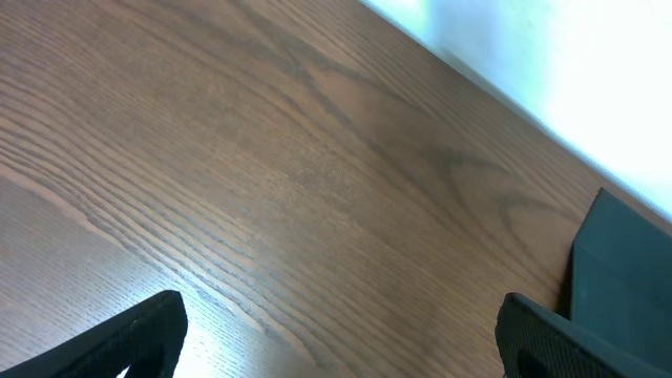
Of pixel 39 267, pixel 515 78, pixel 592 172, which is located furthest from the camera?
pixel 592 172

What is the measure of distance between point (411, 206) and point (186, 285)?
0.242 metres

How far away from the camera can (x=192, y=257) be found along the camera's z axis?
0.334 m

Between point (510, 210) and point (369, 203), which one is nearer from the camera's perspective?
point (369, 203)

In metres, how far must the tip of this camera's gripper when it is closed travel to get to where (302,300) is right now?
0.266

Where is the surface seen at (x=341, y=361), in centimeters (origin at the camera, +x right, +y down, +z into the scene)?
(0.3, 17.6, 34.7)

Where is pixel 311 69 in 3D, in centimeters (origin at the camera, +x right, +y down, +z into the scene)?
(-2.9, -12.8, 36.5)

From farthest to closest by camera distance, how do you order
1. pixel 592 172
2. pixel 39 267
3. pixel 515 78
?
pixel 592 172, pixel 515 78, pixel 39 267

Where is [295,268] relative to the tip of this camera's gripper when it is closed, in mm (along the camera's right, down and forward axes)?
(-43, 46, 252)

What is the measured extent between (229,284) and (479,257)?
0.268 meters

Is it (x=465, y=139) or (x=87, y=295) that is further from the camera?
(x=465, y=139)

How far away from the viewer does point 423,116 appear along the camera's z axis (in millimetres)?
381

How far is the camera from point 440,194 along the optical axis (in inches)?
14.83

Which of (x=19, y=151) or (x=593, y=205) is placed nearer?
(x=19, y=151)

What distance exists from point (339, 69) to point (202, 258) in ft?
0.796

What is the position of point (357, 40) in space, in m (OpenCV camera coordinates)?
(0.021, -0.165, 0.376)

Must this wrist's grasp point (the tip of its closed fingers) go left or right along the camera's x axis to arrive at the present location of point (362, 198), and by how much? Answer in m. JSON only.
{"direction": "right", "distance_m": 0.026}

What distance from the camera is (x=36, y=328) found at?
31.0 centimetres

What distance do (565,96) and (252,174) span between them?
0.351 metres

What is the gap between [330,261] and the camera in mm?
353

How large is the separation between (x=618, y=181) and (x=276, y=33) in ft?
1.453

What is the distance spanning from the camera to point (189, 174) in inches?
13.36

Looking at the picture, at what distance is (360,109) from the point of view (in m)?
0.370

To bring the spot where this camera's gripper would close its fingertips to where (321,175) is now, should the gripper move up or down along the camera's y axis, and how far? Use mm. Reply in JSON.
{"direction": "up", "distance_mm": 48}

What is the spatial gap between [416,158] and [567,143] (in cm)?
19.6

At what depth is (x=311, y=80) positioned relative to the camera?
1.196 feet

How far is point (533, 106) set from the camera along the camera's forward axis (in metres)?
0.398
